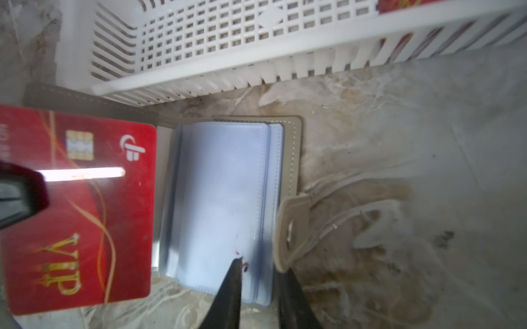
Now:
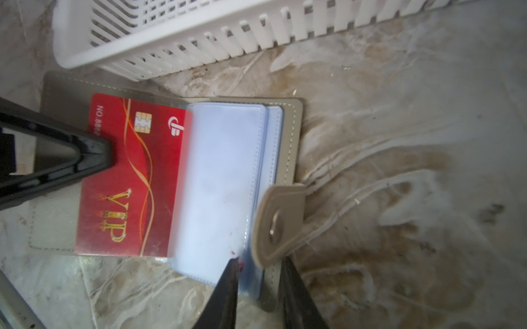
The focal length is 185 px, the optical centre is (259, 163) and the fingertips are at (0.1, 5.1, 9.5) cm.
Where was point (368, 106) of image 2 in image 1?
[343, 142]
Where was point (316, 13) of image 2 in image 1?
[297, 59]
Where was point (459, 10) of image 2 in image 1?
[418, 64]
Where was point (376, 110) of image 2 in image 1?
[351, 145]
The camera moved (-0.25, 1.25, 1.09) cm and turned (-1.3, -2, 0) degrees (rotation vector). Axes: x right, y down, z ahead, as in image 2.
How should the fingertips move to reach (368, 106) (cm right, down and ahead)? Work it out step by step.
Same point in image 1: (343, 142)
Lens distortion: small
Corrected for the turn = (343, 142) rotated by (1.3, 2, 0) degrees = (351, 137)
Disparity in y = 137 - 106 = 31 px
Pixels from centre = 137 - 163 = -26 px
Depth = (focal length * move down - pixels from centre * move ahead) / disparity = (185 * 1.25 - (-26) * 1.09) / 31 = (231.25 - (-28.34)) / 31 = 259.59 / 31 = 8.4 cm
Right of the camera: about 4.9 cm
Down from the camera: about -2.4 cm
From the fingertips = (right, down, depth) - fingertips = (4.9, -2.4, 8.4) - (0.1, 5.1, 9.5) = (4.8, -7.5, -1.1) cm
Between the fingers? no
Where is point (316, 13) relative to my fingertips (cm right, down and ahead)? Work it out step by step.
Same point in image 1: (297, 59)
Lens distortion: small
Corrected for the turn = (297, 59) rotated by (1.3, 2, 0) degrees = (304, 53)
Disparity in y = 53 - 13 = 40 px
Pixels from centre = 53 - 163 = -110 px
Depth = (focal length * move down - pixels from centre * move ahead) / disparity = (185 * 1.25 - (-110) * 1.09) / 40 = (231.25 - (-119.9)) / 40 = 351.15 / 40 = 8.8 cm
Right of the camera: about 2.7 cm
Down from the camera: about -6.6 cm
From the fingertips = (right, down, depth) - fingertips = (2.7, -6.6, 8.8) - (0.1, 5.1, 9.5) = (2.6, -11.7, -0.7) cm
Between the fingers? no
